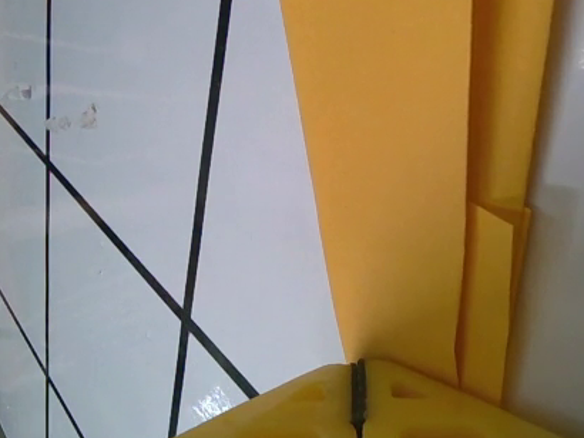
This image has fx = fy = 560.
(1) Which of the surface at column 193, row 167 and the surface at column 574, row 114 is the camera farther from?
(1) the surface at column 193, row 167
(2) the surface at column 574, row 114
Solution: (1)
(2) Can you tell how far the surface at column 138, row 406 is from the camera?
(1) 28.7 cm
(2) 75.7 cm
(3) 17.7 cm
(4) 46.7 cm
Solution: (3)
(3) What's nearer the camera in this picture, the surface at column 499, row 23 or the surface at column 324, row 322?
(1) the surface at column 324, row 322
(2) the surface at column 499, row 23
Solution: (2)
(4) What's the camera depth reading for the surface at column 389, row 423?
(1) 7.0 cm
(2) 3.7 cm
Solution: (1)
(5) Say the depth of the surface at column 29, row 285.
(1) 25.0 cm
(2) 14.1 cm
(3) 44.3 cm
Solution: (1)
